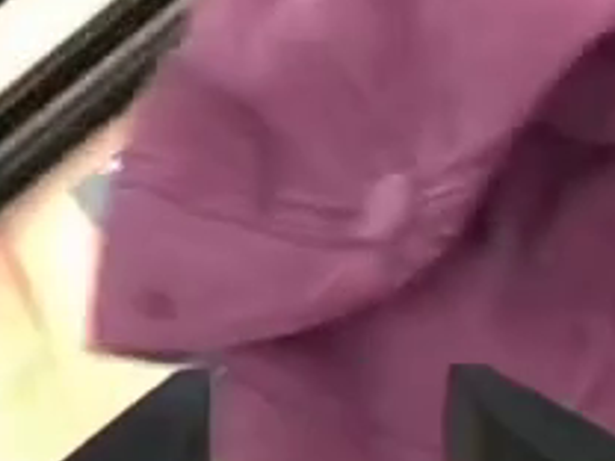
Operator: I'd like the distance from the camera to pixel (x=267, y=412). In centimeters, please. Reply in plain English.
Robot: Pixel (x=267, y=412) appears at a camera distance of 24.3 cm.
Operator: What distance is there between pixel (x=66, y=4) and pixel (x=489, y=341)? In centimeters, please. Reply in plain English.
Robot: Taking depth into account, pixel (x=66, y=4) and pixel (x=489, y=341) are 52.4 cm apart.
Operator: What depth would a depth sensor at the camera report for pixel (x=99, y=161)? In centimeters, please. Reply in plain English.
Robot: From the lens, pixel (x=99, y=161) is about 59.4 cm away.
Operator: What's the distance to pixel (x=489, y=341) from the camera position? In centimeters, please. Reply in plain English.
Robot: In this image, the depth of pixel (x=489, y=341) is roughly 24.0 cm.
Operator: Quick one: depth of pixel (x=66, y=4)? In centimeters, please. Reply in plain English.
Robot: The camera is separated from pixel (x=66, y=4) by 67.6 cm.
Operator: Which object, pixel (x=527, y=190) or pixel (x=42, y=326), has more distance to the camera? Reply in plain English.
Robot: Looking at pixel (x=527, y=190) and pixel (x=42, y=326), the one further back is pixel (x=42, y=326).
